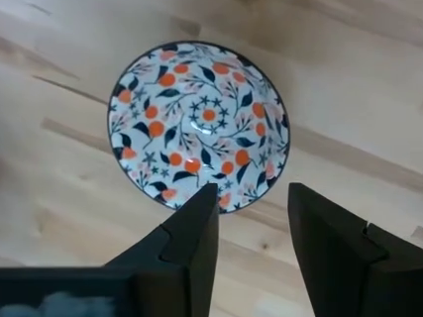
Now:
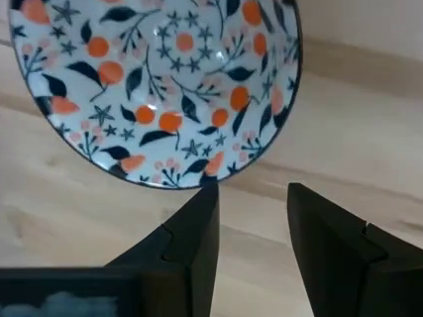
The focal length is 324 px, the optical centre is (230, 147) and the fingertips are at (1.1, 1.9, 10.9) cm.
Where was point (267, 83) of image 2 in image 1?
[263, 156]
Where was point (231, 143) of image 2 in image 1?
[236, 188]
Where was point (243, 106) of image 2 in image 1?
[244, 164]
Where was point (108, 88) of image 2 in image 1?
[153, 139]
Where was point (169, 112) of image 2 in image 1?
[192, 158]
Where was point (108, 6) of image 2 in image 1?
[163, 88]
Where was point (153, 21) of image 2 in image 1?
[189, 99]
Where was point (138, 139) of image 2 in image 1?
[171, 176]
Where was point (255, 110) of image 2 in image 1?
[253, 170]
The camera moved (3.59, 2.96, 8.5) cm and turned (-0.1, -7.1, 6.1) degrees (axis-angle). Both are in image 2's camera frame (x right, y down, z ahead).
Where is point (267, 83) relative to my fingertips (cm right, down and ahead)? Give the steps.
Match in image 1: (263, 156)
Lens distortion: small
Without the rotation = (263, 156) rotated by (0.1, 7.1, -6.1) degrees = (305, 150)
Shift in y = 150 − 83 = 67 px
Pixels from centre = 150 − 147 = 3 px
Depth = (focal length × move down − pixels from centre × move ahead) / shift = (324 × 2.96 − 3 × 8.5) / 67 = (959.04 − 25.5) / 67 = 933.54 / 67 = 13.9 cm
Right of the camera = (x − centre x) × depth / focal length = (267 − 230) × 13.9 / 324 = 1.6 cm
Down from the camera = (y − centre y) × depth / focal length = (83 − 147) × 13.9 / 324 = -2.7 cm
Offset = (right, down, depth) − fingertips = (1.6, -2.7, 13.9) − (1.1, 1.9, 10.9) = (0.5, -4.6, 3.0) cm
Between the fingers? no
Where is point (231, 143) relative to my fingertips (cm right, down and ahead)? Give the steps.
Match in image 1: (236, 188)
Lens distortion: small
Without the rotation = (236, 188) rotated by (0.1, 7.1, -6.1) degrees = (281, 185)
Shift in x = 281 − 231 = 50 px
Pixels from centre = 281 − 230 = 51 px
Depth = (focal length × move right − pixels from centre × move ahead) / shift = (324 × 3.59 − 51 × 8.5) / 50 = (1163.16 − 433.5) / 50 = 729.66 / 50 = 14.6 cm
Right of the camera = (x − centre x) × depth / focal length = (231 − 230) × 14.6 / 324 = 0.0 cm
Down from the camera = (y − centre y) × depth / focal length = (143 − 147) × 14.6 / 324 = -0.2 cm
Offset = (right, down, depth) − fingertips = (0.0, -0.2, 14.6) − (1.1, 1.9, 10.9) = (-1.1, -2.1, 3.7) cm
Between the fingers? no
